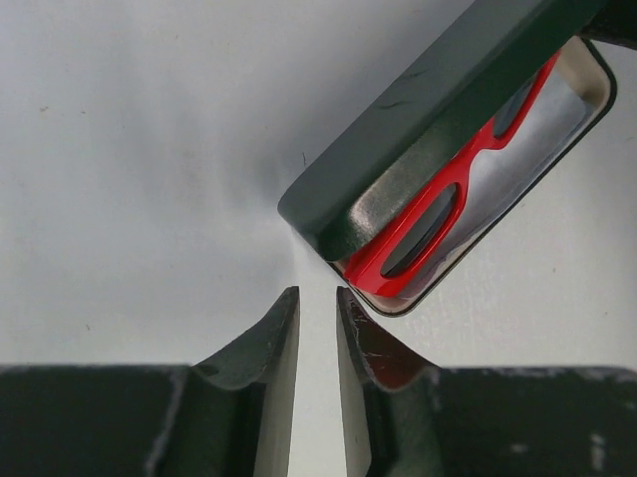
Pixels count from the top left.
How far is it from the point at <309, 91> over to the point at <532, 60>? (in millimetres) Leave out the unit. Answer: 98
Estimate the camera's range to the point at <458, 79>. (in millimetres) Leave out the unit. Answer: 117
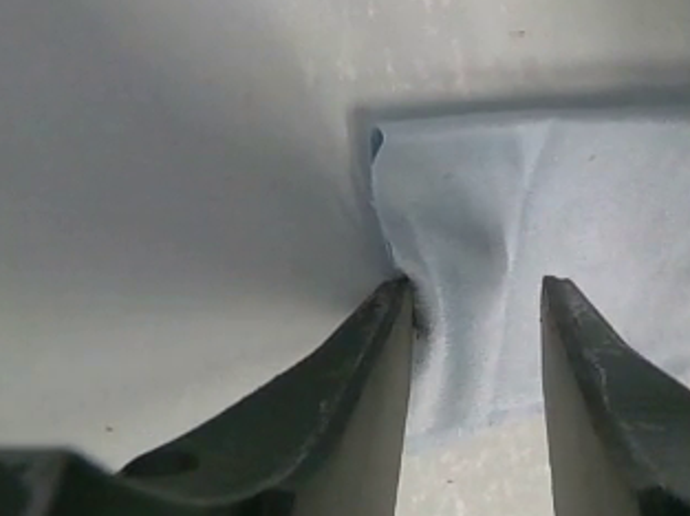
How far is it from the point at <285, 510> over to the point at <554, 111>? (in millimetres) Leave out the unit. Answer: 103
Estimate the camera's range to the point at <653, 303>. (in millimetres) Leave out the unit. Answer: 173
